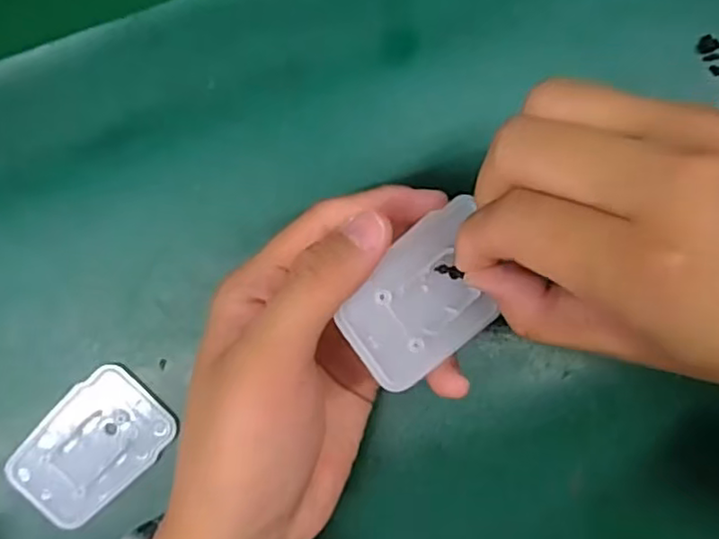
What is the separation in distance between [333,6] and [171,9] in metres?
0.068

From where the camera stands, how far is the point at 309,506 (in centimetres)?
24.4

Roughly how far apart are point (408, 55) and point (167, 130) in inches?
4.22

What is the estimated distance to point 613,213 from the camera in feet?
0.545

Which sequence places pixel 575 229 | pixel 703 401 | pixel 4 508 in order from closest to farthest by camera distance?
pixel 575 229 < pixel 703 401 < pixel 4 508

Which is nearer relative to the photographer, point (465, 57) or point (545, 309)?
point (545, 309)

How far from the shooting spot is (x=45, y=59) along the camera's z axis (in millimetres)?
296

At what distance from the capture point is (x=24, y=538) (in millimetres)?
308

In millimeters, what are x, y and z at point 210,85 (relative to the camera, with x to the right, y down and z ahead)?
(-61, -77, 292)

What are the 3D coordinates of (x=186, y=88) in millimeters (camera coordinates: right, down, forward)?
(-71, -76, 293)

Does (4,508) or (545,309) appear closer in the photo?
(545,309)

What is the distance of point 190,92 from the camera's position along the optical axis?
29.3cm

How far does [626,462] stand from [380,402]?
0.114m

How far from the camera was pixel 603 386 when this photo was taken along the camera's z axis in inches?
11.21

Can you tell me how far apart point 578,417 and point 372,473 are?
95 millimetres

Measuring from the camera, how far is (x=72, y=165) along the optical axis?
296mm

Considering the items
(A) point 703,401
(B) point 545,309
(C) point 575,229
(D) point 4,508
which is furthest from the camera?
(D) point 4,508

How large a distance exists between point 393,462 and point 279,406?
10.5 cm

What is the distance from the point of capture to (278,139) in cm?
28.9

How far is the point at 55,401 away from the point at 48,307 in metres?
0.041

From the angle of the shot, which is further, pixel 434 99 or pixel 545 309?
pixel 434 99

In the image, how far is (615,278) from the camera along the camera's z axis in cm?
16.3

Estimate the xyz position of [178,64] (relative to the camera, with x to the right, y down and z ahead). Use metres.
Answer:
(-0.075, -0.086, 0.293)
